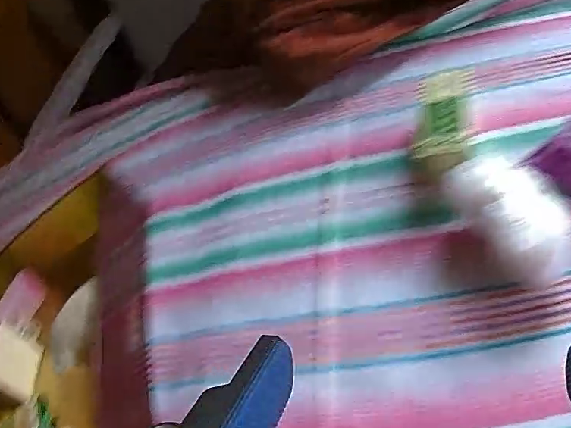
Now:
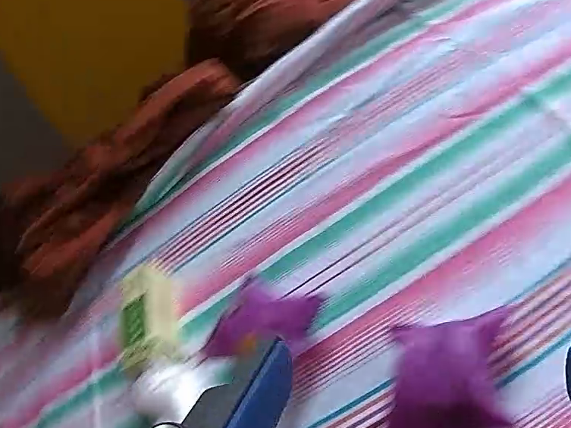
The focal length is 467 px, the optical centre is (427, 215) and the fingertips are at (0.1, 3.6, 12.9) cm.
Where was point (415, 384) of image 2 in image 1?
out of view
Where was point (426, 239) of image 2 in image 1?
out of view
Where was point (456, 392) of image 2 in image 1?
out of view
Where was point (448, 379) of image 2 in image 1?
out of view
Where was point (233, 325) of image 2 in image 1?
out of view
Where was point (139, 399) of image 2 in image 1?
[447, 187]
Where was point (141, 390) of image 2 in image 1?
[454, 178]
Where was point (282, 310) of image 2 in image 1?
out of view
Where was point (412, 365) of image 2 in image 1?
out of view
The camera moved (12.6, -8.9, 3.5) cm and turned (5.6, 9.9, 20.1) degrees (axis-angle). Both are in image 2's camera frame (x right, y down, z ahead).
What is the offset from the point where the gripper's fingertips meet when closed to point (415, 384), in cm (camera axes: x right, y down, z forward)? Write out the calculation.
Same point in image 1: out of view, so can't triangulate
Depth by eye ~ 17.2 cm
Right of the camera ~ -0.4 cm
Down from the camera ~ 6.5 cm
Offset = (right, down, depth) - fingertips = (-0.4, 6.5, 17.2) - (0.1, 3.6, 12.9) = (-0.5, 2.9, 4.3) cm
Would the fingertips close on that exact spot? no
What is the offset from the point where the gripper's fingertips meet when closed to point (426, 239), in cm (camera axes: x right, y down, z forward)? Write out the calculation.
Same point in image 1: out of view, so can't triangulate
Depth by eye ~ 24.7 cm
Right of the camera = (x - centre x) * depth / focal length = (426 - 427) * 24.7 / 467 = -0.1 cm
Down from the camera = (y - centre y) * depth / focal length = (239 - 215) * 24.7 / 467 = 1.3 cm
Offset = (right, down, depth) - fingertips = (-0.1, 1.3, 24.7) - (0.1, 3.6, 12.9) = (-0.2, -2.3, 11.8) cm
Would the fingertips close on that exact spot? no
